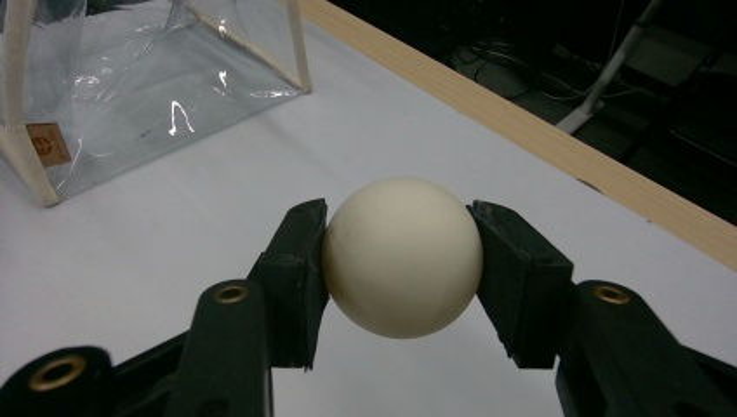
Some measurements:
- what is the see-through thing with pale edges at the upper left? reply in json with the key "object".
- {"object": "clear plastic box or bag with a pale frame"}
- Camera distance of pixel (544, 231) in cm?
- about 30.4 centimeters
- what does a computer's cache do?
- it keeps often-used data close at hand so the computer can get to it faster.
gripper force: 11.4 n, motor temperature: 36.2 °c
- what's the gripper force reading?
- the gripper force reads 11.4 n.
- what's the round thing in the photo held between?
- two black gripper fingers
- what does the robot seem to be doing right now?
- it seems to be picking up or holding a ball with its gripper.
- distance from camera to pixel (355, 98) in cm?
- about 39.8 centimeters
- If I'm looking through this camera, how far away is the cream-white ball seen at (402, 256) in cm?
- about 8.0 centimeters
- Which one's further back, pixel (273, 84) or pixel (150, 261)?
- pixel (273, 84)
